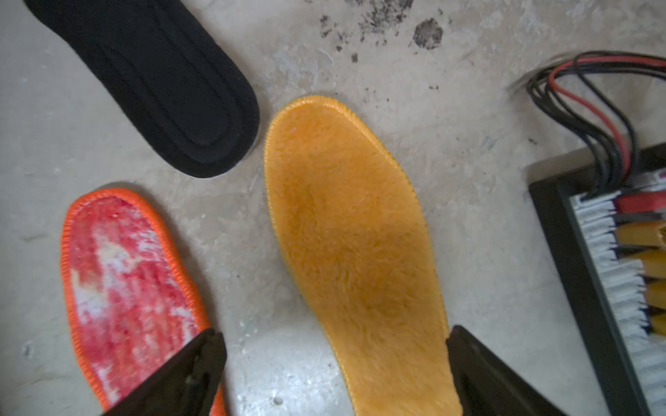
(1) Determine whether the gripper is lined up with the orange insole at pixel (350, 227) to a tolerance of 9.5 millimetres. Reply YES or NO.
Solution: NO
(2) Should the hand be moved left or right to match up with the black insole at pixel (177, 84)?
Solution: Left
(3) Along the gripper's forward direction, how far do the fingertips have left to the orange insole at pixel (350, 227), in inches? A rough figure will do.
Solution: About 2 inches
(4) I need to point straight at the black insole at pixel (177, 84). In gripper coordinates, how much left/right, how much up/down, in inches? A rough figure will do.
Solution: Left by 4 inches, then up by 3 inches
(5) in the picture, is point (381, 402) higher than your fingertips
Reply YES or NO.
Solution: NO
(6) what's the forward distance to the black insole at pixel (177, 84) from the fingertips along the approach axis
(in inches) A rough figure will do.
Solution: About 4 inches
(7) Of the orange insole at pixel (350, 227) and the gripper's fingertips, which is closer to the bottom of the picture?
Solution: The gripper's fingertips
